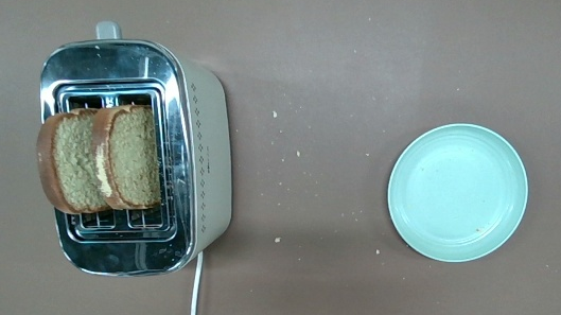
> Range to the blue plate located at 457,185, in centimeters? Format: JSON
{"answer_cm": 59.6}
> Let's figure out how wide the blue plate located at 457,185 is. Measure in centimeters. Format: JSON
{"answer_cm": 19.7}
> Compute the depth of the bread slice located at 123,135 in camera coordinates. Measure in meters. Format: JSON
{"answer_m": 0.398}
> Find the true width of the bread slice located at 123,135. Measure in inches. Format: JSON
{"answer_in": 2.5}
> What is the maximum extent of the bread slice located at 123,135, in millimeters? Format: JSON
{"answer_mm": 100}
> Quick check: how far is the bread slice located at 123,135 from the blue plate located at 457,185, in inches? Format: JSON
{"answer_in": 17.2}
